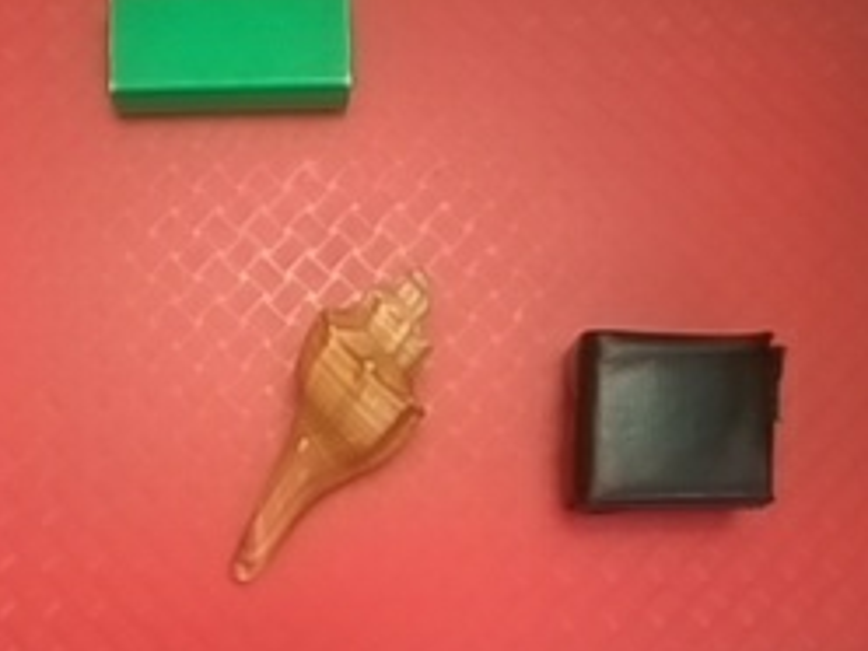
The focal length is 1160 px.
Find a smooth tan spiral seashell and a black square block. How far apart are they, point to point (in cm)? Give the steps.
Smooth tan spiral seashell: pixel (341, 421), depth ≈ 27.0 cm
Black square block: pixel (677, 414), depth ≈ 28.1 cm
Gap across the image ≈ 8.3 cm
Depth gap = 28.1 - 27.0 = 1.1 cm
Distance = √(gap across the image² + depth gap²) = √(8.3² + 1.1²) = 8.4 cm
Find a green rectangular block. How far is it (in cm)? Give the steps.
Position in the image: (225, 47)
Edges: (109, 51), (350, 45)
Size in pixels = √((350 - 109)² + (51 - 45)²) = 241 px
Actual size ≈ 6.1 cm
Distance = focal length · actual size / size in pixels = 1160 · 6.1 / 241 = 29.4 cm
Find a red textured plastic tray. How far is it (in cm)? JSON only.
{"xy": [771, 26], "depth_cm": 30.2}
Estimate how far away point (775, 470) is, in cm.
28.9
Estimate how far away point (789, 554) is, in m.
0.29
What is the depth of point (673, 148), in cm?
29.9
